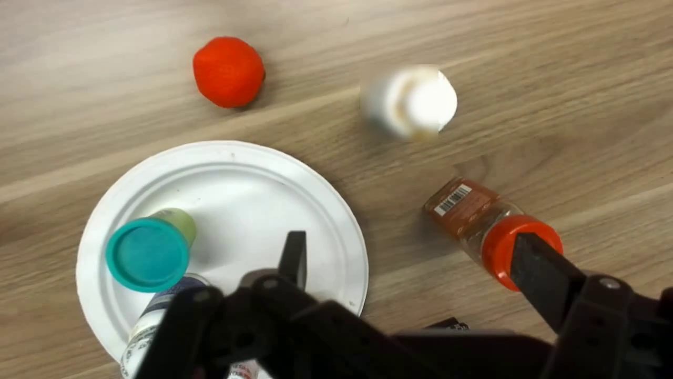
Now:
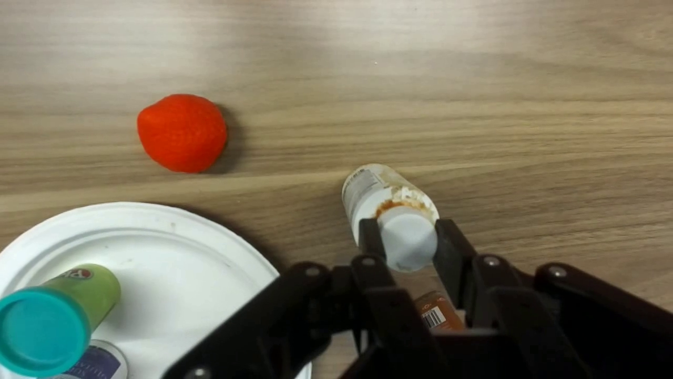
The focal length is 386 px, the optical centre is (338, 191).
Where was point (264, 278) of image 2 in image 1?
[318, 189]
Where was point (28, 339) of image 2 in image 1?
[140, 263]
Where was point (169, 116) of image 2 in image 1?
[218, 54]
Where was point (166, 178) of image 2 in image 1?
[216, 121]
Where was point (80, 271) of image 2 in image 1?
[163, 211]
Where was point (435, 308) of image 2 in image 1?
[461, 186]
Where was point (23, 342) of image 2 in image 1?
[137, 266]
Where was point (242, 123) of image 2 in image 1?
[271, 60]
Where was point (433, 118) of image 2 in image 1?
[429, 24]
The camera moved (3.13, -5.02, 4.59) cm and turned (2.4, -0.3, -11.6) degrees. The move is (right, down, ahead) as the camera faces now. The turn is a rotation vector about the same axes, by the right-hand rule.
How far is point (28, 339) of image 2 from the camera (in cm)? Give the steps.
Match in image 1: (140, 263)
Lens distortion: small
Corrected for the turn = (140, 263) rotated by (-2.4, 0.3, 11.6) degrees = (129, 238)
Disparity in x = 129 - 28 = 101 px
Pixels from centre = 129 - 338 = -209 px
Depth = (focal length × move right - pixels from centre × move ahead) / disparity = (386 × 3.13 - (-209) × 4.59) / 101 = (1208.18 - (-959.31)) / 101 = 2167.49 / 101 = 21.5 cm
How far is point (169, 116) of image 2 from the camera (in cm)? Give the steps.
Match in image 1: (218, 54)
Lens distortion: small
Corrected for the turn = (218, 54) rotated by (-2.4, 0.3, 11.6) degrees = (250, 51)
Disparity in x = 250 - 169 = 81 px
Pixels from centre = 250 - 338 = -88 px
Depth = (focal length × move right - pixels from centre × move ahead) / disparity = (386 × 3.13 - (-88) × 4.59) / 81 = (1208.18 - (-403.92)) / 81 = 1612.1 / 81 = 19.9 cm
